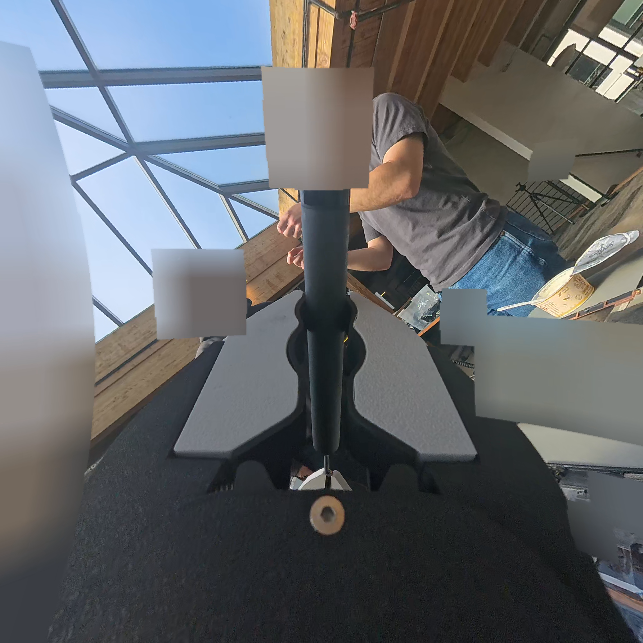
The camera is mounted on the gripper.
Determine the distance from point (150, 372) to point (209, 32). (Unit: centimetres) No need to be exact. Don't use digits.
four hundred twenty-six centimetres

Of point (533, 278) and point (319, 398), which lies nearer to the camera?
point (319, 398)

Tell me if point (405, 208) is nearer to the camera than 200 centimetres.
yes

Point (150, 372): more than 1000 centimetres from the lens or not?
no

Pick the nearer of point (111, 278) and point (518, 567).
point (518, 567)

